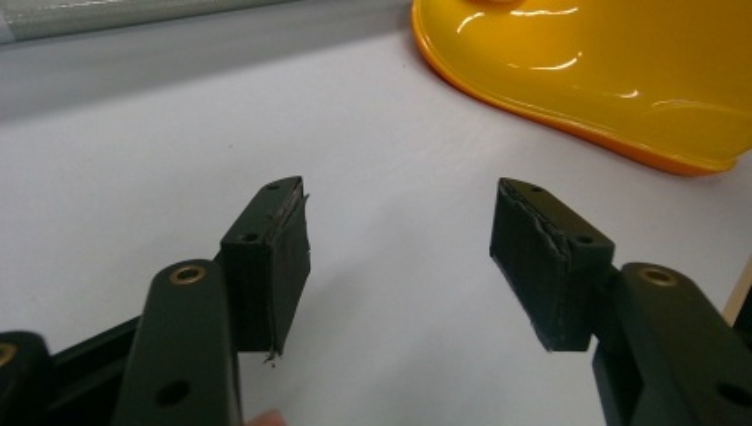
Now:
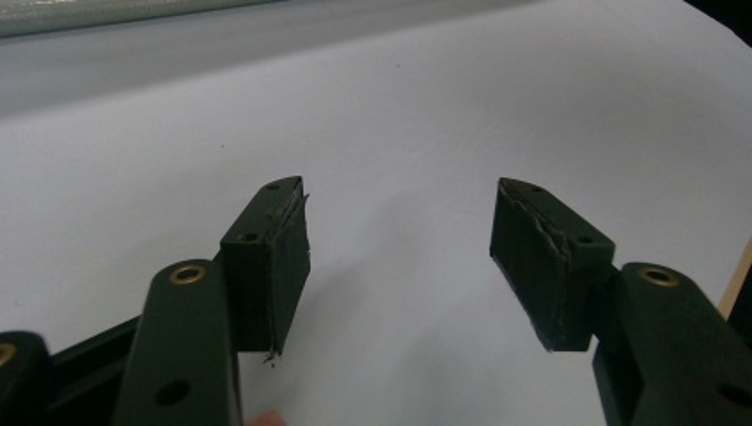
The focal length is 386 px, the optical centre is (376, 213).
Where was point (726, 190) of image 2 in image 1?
[736, 191]
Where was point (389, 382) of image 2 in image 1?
[389, 380]
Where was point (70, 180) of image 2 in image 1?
[81, 180]
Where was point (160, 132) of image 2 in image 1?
[168, 133]
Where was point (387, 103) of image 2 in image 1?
[392, 104]
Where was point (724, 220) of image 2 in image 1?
[733, 222]
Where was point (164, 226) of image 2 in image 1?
[171, 225]
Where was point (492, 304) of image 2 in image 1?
[493, 304]
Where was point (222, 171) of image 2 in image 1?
[228, 171]
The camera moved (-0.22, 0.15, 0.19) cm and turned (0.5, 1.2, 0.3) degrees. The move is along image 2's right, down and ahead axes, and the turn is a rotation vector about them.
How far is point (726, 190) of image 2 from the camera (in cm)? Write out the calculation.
In image 1: (736, 191)
Lens distortion: small
With the camera's turn undone = (736, 191) rotated by (-0.5, -1.2, -0.3) degrees = (721, 193)
Shift in x = 721 - 726 = -5 px, too small to triangulate
Depth: about 24.8 cm
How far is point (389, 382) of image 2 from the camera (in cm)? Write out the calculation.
In image 1: (389, 380)
Lens distortion: small
With the camera's turn undone = (389, 380) rotated by (-0.5, -1.2, -0.3) degrees = (382, 384)
Shift in x = 382 - 389 = -7 px, too small to triangulate
Depth: about 12.2 cm
